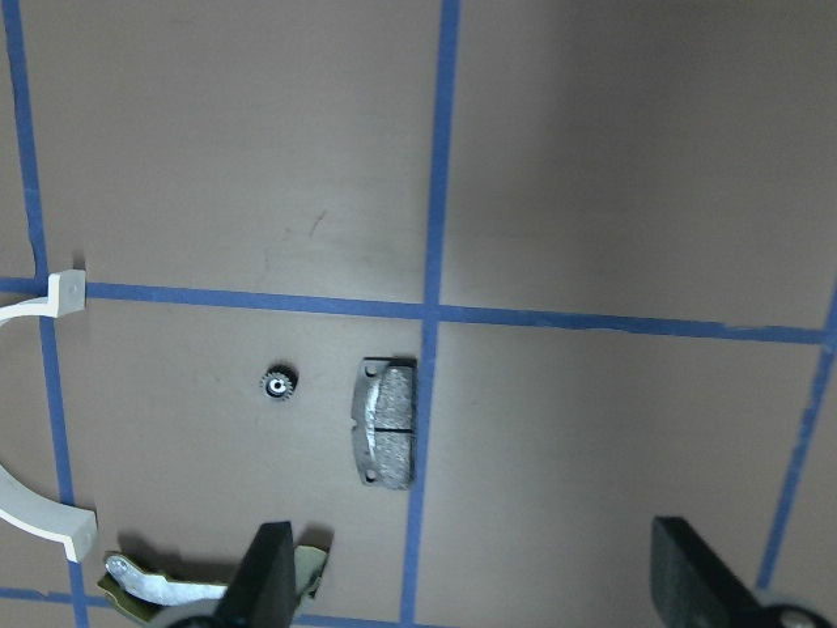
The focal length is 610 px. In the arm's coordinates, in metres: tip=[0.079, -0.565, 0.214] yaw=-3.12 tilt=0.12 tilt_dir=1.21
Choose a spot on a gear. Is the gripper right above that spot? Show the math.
Gear: at (280, 380)
Spot straight below the gripper: (460, 329)
Error right in the picture ~ -0.113 m
Error up in the picture ~ -0.029 m
Picture right, in the arm's axes = (cos(yaw), sin(yaw)) = (cos(-3.12), sin(-3.12)) = (-1.000, -0.022)
Picture up, in the arm's axes = (-sin(yaw), cos(yaw)) = (0.022, -1.000)
Move = error right * picture right + error up * picture up = -0.113 * (-1.000, -0.022) + (-0.029) * (0.022, -1.000) = (0.112, 0.031) m
Goal = tip + move = (0.079, -0.565) + (0.112, 0.031) = (0.191, -0.534) m
Distance to move = sqrt(0.112**2 + 0.031**2) = 0.116 m
Lined up (within 0.02 m)? 0.116 >= 0.02, so no
